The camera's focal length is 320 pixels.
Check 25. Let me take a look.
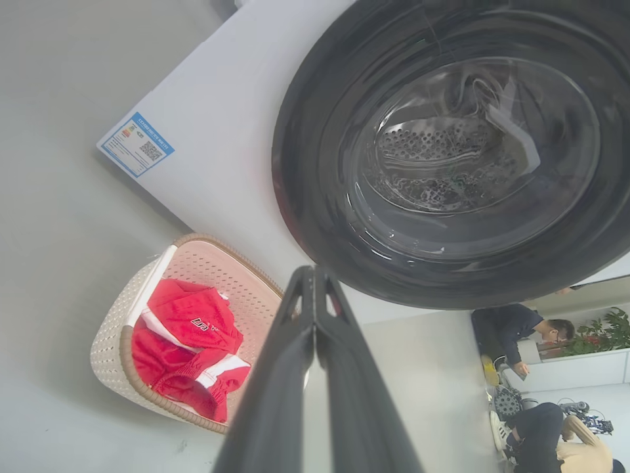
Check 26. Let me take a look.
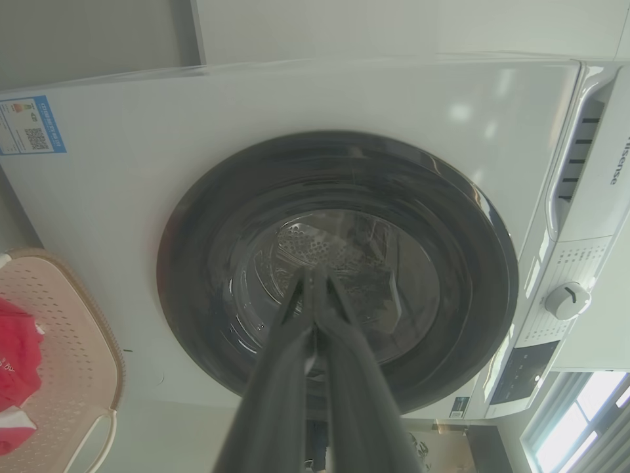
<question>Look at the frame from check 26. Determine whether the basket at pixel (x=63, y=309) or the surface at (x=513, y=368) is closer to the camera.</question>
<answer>The basket at pixel (x=63, y=309).</answer>
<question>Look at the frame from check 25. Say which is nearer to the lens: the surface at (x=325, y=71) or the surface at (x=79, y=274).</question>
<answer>The surface at (x=325, y=71).</answer>
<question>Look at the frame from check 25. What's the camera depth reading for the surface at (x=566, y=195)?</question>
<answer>15.5 inches.</answer>
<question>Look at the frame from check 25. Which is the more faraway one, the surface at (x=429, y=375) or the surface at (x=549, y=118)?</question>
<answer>The surface at (x=429, y=375).</answer>
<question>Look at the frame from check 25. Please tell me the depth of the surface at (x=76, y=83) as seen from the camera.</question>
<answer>20.5 inches.</answer>
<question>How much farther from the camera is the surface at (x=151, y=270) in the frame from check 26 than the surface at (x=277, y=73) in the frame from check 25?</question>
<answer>4.4 inches.</answer>
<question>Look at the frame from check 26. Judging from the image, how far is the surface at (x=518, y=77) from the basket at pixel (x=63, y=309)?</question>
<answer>24.1 inches.</answer>
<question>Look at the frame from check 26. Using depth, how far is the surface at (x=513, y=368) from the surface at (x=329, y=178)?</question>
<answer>17.9 inches.</answer>
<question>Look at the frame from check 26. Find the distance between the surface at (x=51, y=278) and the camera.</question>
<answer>15.5 inches.</answer>
